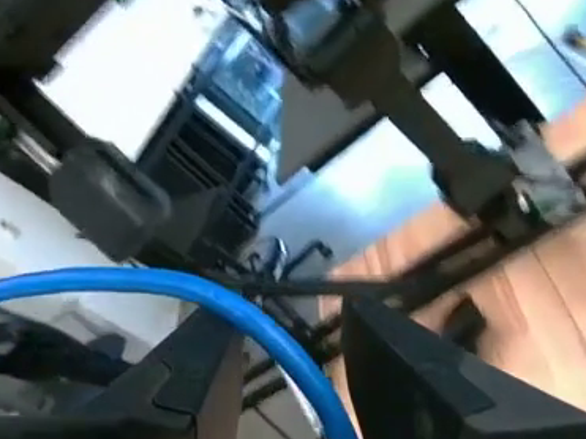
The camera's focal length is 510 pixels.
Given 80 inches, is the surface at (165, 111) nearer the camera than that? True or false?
false

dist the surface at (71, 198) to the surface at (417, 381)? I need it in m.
0.112 meters

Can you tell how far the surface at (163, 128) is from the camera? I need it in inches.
112.0 inches

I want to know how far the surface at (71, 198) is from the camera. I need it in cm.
14.3 centimeters

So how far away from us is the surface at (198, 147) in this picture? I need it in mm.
3078 millimeters

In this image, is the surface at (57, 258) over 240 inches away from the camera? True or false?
false

